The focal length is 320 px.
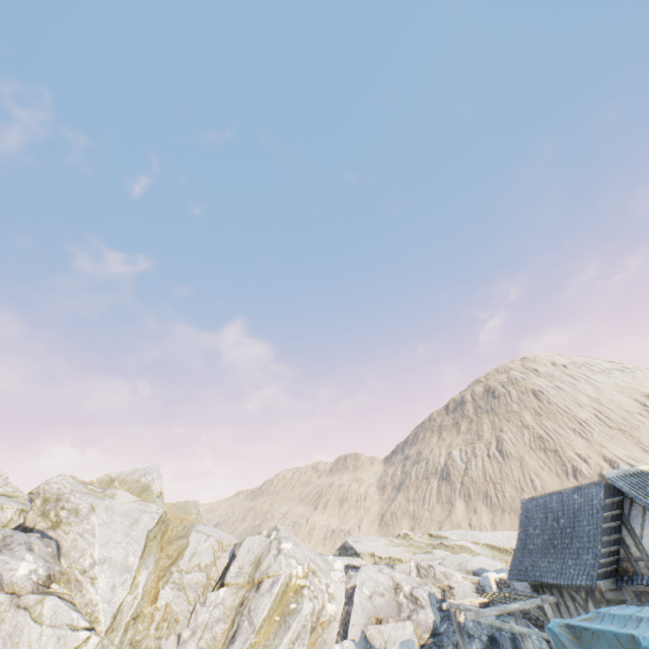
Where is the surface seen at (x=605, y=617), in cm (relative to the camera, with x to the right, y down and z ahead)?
(783, 814, 903)

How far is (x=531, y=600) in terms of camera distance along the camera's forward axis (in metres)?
12.6

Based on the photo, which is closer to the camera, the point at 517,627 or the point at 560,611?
the point at 517,627

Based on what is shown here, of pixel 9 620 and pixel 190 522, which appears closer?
pixel 9 620

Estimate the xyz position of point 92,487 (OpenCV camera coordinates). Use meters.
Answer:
(-14.37, 10.09, 20.12)

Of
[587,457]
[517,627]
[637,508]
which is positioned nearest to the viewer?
[637,508]

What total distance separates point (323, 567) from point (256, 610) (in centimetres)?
483

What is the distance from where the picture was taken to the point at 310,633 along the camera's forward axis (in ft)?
52.6

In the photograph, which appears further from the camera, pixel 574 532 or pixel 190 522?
pixel 190 522

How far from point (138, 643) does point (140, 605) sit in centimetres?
140

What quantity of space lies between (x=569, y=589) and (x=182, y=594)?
721 inches

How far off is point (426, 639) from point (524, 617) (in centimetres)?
559

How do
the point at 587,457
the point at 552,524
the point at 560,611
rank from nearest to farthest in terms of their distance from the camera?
1. the point at 560,611
2. the point at 552,524
3. the point at 587,457

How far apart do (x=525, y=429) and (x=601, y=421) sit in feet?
45.3

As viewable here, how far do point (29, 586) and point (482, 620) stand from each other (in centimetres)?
1860

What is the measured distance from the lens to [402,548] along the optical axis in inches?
1145

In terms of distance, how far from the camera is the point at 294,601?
1661 cm

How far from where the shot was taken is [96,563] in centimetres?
1570

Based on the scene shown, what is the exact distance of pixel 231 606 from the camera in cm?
1664

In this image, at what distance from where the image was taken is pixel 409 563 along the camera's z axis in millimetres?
26578

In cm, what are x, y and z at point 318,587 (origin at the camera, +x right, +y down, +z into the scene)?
(-30, 1434, 1769)

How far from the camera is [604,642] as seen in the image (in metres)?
7.89

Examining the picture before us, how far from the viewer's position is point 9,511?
17.0 meters
